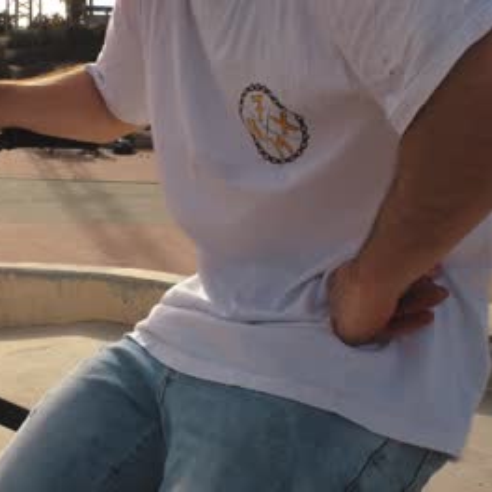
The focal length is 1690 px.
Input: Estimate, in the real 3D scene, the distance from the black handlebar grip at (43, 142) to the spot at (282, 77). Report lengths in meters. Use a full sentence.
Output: In the real scene, the black handlebar grip at (43, 142) and the spot at (282, 77) are separated by 0.54 m, point to point.
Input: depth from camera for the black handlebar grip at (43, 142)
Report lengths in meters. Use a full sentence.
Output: The camera depth at the black handlebar grip at (43, 142) is 2.55 m.
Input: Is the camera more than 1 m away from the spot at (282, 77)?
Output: Yes
